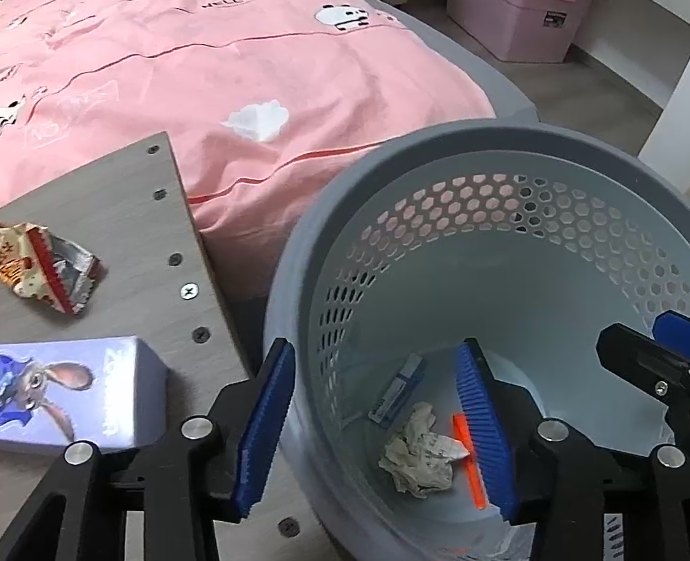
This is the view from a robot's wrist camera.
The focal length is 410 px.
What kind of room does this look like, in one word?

Bedroom

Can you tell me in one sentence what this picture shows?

A black gripper with blue pads reaches over a grey plastic basket holding a few bits of litter, beside a grey wood-look surface with a cartoon-printed package and a wrapper, with pink panda-print fabric behind.

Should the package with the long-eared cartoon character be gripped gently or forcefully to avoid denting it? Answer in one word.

Gently

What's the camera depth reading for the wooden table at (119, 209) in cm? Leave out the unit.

21.3

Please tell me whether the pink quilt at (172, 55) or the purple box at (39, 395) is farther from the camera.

pink quilt

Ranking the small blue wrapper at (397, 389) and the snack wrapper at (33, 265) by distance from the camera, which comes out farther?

small blue wrapper

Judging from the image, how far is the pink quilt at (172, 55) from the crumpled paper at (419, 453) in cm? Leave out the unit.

50.6

